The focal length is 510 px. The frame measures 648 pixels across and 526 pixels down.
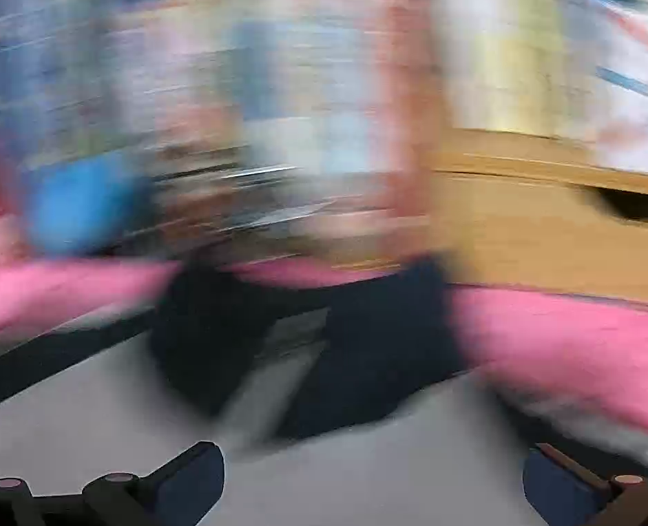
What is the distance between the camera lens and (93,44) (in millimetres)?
343

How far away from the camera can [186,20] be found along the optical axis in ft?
1.086

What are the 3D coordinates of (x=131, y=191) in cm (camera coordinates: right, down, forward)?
(-14.4, -5.6, 36.6)

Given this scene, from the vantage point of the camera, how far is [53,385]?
9.69 inches

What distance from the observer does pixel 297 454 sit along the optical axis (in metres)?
0.199

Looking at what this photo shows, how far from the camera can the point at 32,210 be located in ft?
1.327

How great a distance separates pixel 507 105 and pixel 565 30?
6.6 cm

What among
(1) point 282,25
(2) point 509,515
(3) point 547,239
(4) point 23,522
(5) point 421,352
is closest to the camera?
(4) point 23,522

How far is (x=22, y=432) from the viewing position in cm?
21.9

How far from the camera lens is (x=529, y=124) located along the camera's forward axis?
0.316m

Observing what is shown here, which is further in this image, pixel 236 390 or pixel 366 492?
pixel 236 390

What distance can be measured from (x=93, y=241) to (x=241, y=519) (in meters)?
0.258

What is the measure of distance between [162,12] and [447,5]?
19.6 cm

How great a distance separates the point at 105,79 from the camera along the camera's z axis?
356 millimetres

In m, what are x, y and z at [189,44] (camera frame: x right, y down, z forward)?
(-0.097, -0.157, 0.339)

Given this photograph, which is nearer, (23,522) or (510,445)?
(23,522)

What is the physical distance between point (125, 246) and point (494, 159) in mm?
277

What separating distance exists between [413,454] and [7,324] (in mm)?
323

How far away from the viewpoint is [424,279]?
236 millimetres

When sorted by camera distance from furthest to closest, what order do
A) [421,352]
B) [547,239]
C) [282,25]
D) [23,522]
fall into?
[282,25]
[547,239]
[421,352]
[23,522]

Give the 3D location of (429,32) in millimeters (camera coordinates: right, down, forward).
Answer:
(56, -133, 271)

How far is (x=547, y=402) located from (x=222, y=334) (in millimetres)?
162
